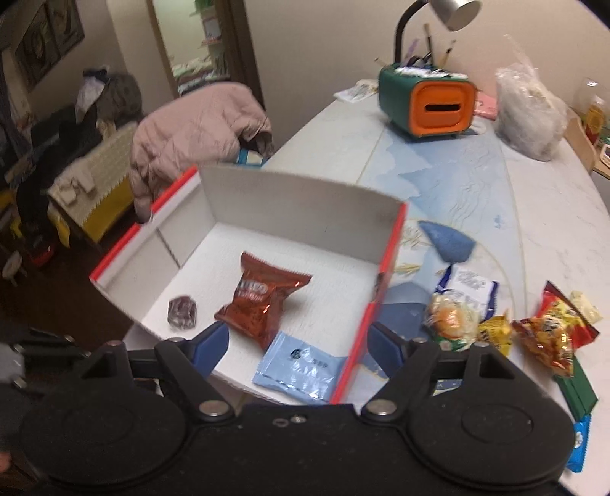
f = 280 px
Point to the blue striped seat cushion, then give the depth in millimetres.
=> I can't see the blue striped seat cushion here.
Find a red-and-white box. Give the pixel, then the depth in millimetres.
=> 384,274, 222 mm
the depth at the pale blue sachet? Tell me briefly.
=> Approximately 260 mm.
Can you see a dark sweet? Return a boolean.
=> True
